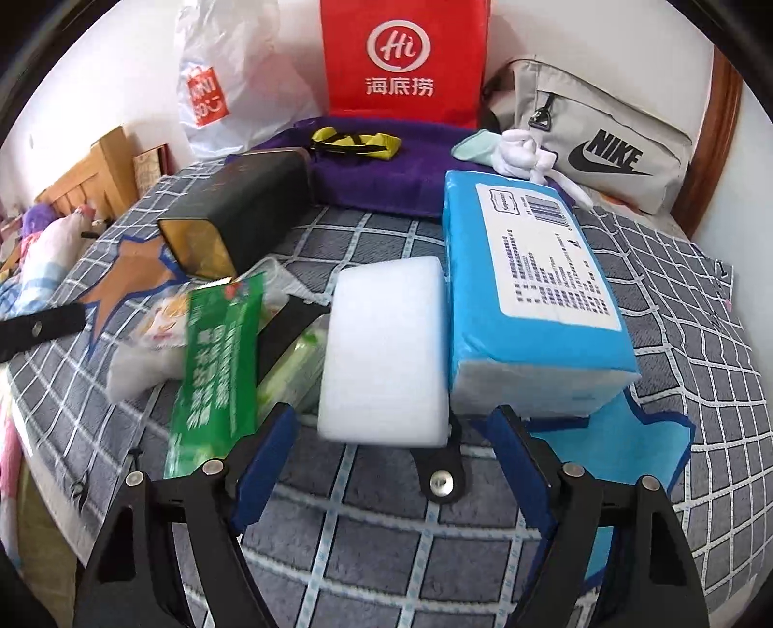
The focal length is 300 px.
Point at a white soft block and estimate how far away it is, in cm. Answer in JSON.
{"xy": [385, 378], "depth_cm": 11.1}
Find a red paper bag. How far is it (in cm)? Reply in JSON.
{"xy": [374, 75], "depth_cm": 30.6}
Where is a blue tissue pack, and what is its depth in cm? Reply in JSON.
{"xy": [540, 341], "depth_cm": 10.3}
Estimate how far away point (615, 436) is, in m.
0.128
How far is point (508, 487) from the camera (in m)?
0.119
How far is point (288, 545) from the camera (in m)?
0.103
